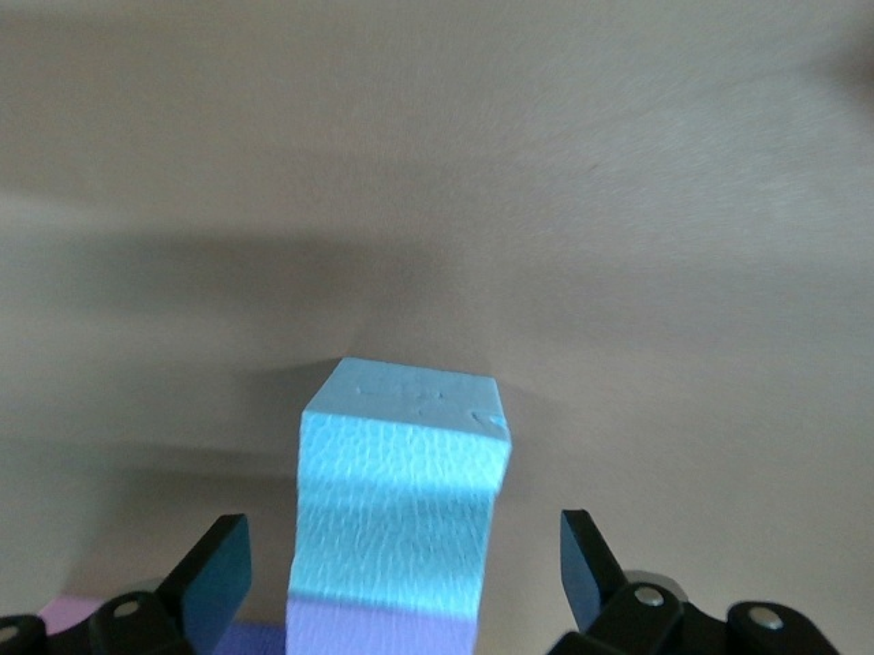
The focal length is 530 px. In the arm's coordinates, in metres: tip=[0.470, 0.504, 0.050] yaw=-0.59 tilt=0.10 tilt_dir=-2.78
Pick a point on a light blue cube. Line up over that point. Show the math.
Light blue cube: at (403, 478)
Where the gripper would land: (405, 521)
Gap right in the picture ≈ 0.001 m
Gap up in the picture ≈ 0.021 m
Picture right, in the arm's axes = (cos(yaw), sin(yaw)) = (cos(-0.59), sin(-0.59)) = (0.831, -0.556)
Picture up, in the arm's axes = (-sin(yaw), cos(yaw)) = (0.556, 0.831)
Move = gap right × picture right + gap up × picture up = 0.001 × (0.831, -0.556) + 0.021 × (0.556, 0.831) = (0.013, 0.017) m
Target = tip + move = (0.470, 0.504) + (0.013, 0.017) = (0.483, 0.521) m
Distance to move = √(0.013² + 0.017²) = 0.021 m
Lined up before moving (within 0.02 m)? 0.021 ≥ 0.02, so no
